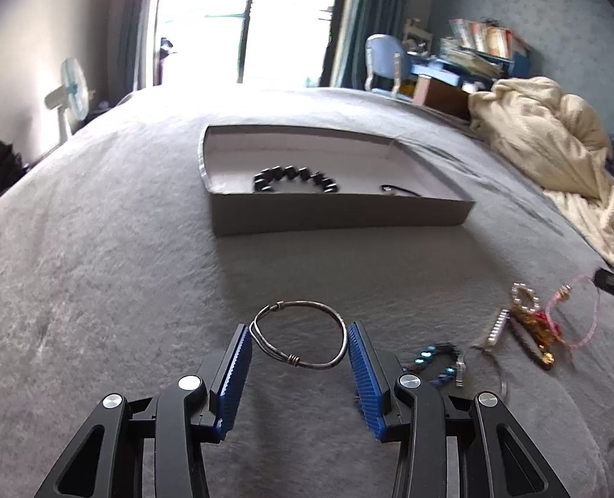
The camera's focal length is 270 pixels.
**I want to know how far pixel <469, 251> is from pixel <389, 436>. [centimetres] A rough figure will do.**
I get 24 centimetres.

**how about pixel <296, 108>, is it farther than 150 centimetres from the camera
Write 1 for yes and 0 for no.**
0

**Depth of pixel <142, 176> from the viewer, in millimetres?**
Close to 254 millimetres.

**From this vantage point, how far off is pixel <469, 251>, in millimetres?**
It's about 248 millimetres away.

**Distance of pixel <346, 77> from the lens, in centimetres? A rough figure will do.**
Approximately 202 centimetres.

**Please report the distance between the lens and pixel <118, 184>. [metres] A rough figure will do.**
Roughly 0.23 metres from the viewpoint.

